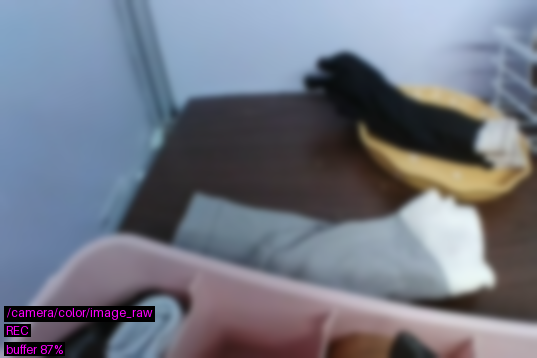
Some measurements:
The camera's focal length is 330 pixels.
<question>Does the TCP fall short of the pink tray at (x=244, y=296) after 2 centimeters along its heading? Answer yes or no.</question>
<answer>Yes</answer>
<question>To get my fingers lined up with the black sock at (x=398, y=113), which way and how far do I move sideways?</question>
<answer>Something like 15.3 centimeters right.</answer>
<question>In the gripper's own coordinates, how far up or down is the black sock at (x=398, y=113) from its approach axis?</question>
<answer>Go 3.1 centimeters up.</answer>
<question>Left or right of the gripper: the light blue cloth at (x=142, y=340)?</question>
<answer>From what I can see, left.</answer>
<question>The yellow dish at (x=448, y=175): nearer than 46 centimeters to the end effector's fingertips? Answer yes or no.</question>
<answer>Yes</answer>
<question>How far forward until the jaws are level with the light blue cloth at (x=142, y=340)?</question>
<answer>2.3 centimeters ahead.</answer>
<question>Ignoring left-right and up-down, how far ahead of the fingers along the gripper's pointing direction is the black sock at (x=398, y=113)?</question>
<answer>That'd be 24.2 centimeters.</answer>
